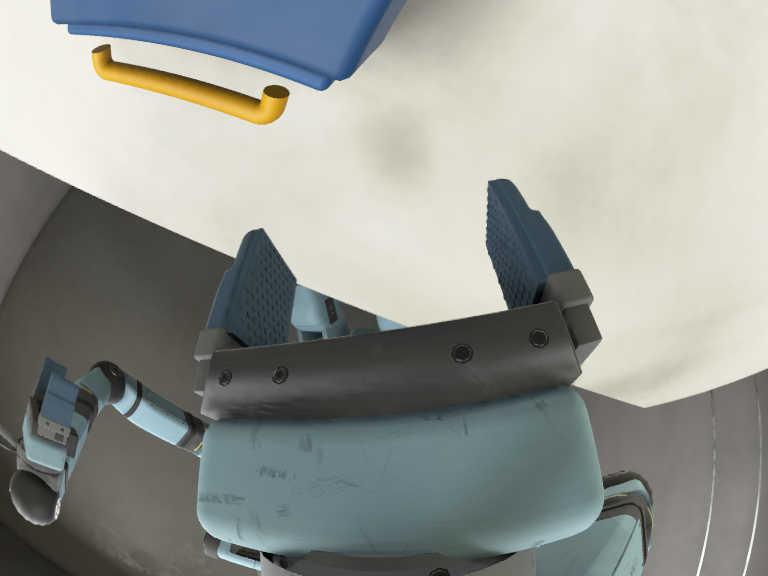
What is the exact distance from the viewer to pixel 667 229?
0.14 meters

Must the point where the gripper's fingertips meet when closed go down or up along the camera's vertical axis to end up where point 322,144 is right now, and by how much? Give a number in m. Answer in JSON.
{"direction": "up", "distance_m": 0.062}

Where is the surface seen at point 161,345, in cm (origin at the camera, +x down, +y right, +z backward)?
(30.7, -118.8, -127.8)

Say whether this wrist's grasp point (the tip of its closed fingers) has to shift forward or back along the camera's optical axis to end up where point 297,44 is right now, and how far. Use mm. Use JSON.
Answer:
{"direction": "back", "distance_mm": 69}

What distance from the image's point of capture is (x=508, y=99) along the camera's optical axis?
116 mm

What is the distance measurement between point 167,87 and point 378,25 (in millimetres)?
89

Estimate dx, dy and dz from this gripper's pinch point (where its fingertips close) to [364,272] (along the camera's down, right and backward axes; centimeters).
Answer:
(0.9, -1.6, -14.9)

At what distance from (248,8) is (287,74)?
0.03m

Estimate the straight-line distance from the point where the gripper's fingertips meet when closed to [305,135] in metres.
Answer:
0.09

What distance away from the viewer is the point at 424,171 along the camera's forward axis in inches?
6.61

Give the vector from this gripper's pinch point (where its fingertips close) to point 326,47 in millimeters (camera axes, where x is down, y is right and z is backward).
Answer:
(-41, -13, 68)

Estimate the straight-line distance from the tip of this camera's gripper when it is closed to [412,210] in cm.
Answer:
7.8

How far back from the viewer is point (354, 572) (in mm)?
37

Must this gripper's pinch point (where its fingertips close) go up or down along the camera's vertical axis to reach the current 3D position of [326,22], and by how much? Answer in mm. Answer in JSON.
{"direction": "up", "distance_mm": 44}

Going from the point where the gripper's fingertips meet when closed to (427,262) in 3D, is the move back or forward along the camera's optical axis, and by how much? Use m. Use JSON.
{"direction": "forward", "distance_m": 0.116}

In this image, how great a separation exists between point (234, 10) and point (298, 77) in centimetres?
3.1

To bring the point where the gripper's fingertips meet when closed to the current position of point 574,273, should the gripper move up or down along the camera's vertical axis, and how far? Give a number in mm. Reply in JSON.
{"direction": "down", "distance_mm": 19}

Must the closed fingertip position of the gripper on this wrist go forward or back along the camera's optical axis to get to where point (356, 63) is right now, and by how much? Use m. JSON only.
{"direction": "back", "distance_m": 0.062}

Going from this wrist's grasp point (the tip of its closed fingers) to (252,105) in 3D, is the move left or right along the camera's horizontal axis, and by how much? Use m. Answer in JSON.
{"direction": "left", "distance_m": 0.047}

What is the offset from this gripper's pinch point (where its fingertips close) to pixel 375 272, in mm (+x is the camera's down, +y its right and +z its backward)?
(9, -6, -145)
